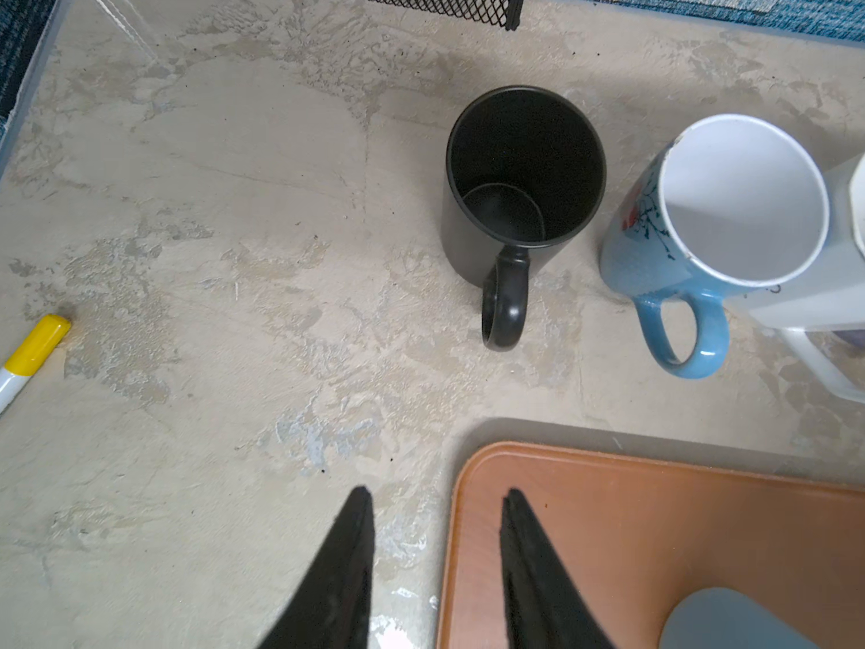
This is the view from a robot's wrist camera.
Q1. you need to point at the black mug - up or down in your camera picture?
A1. up

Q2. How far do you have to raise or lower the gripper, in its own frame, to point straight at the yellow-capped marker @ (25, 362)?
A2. down: 5.9 centimetres

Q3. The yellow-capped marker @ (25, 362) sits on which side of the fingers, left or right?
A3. left

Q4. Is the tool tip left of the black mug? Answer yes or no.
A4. yes

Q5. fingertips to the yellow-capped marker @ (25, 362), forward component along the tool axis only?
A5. 14.0 centimetres

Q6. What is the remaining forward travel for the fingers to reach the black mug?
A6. 19.5 centimetres

